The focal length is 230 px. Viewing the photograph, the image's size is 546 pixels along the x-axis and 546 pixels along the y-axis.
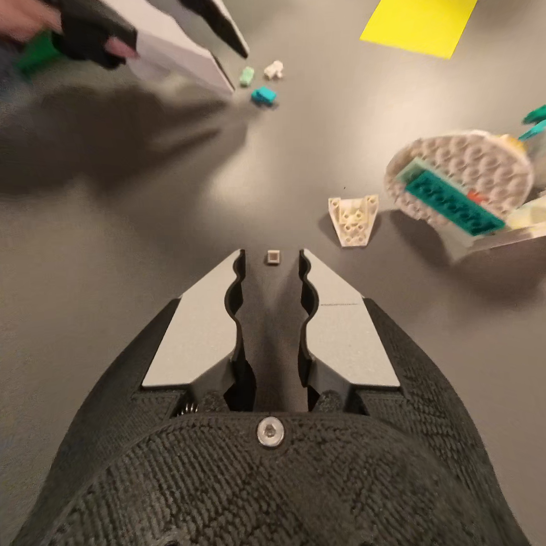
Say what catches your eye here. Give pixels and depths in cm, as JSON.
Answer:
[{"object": "teal brick", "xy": [264, 96], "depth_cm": 18.9}, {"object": "partly built brick model", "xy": [461, 189], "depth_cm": 11.5}, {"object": "tiny white square brick", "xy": [272, 256], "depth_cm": 15.7}]

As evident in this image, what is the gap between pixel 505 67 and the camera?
0.179m

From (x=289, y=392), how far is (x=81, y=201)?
0.215m

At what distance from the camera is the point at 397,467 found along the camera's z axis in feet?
0.147

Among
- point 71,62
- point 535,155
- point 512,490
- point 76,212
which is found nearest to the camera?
point 512,490

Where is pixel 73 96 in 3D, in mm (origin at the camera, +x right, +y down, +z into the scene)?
(-191, -169, 219)

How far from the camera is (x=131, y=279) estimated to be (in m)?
0.164

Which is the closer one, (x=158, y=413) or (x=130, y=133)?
(x=158, y=413)

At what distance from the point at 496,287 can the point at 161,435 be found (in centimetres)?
18.4

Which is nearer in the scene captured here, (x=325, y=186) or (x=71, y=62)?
(x=325, y=186)

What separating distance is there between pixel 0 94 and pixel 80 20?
7.74 inches

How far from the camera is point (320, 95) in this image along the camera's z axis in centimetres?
19.1

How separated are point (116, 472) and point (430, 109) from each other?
26.0 cm

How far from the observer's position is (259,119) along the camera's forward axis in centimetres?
19.1

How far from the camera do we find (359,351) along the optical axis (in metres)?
0.072

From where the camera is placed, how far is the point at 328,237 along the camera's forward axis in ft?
0.518

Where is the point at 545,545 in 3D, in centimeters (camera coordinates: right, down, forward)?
(12.7, 12.6, 10.6)

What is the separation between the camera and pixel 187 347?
0.074m
